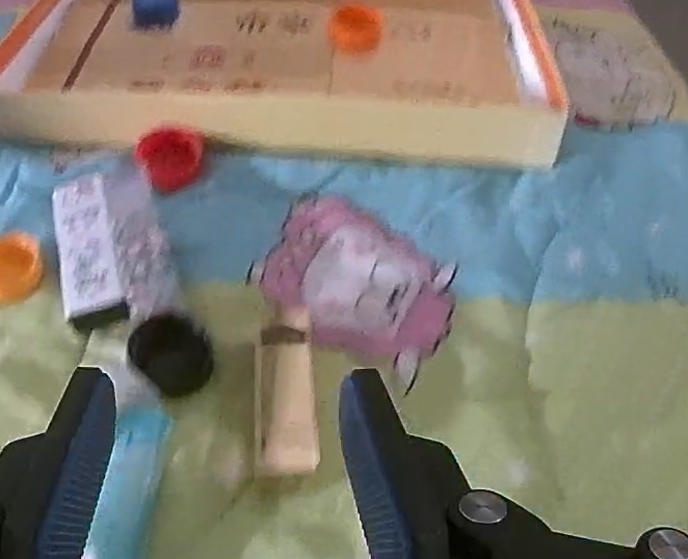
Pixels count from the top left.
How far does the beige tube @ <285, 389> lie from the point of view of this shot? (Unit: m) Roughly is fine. 0.20
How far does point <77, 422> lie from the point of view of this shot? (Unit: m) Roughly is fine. 0.10
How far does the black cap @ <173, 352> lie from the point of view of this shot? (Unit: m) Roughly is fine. 0.21
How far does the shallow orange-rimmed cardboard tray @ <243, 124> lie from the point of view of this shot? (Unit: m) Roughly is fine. 0.28
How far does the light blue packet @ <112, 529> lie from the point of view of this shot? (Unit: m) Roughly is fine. 0.17
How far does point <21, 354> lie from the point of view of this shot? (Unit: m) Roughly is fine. 0.22
